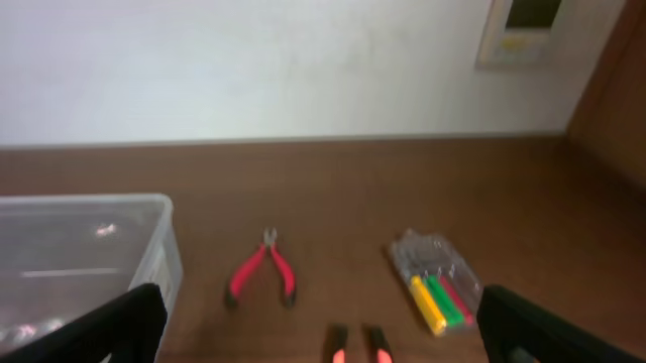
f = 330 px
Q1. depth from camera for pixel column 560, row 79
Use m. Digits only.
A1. 0.603

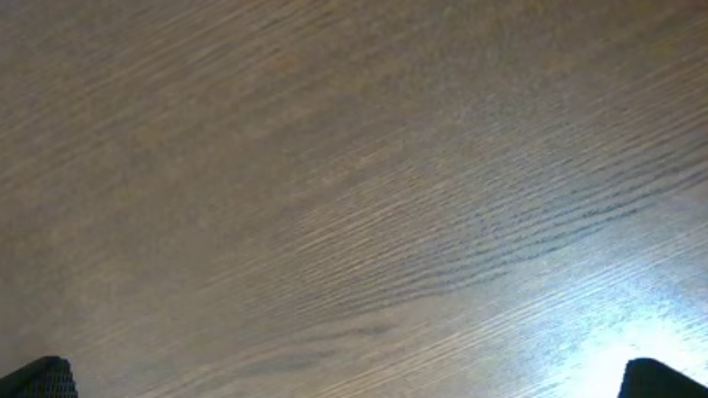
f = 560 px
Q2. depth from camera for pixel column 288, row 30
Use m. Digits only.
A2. 0.310

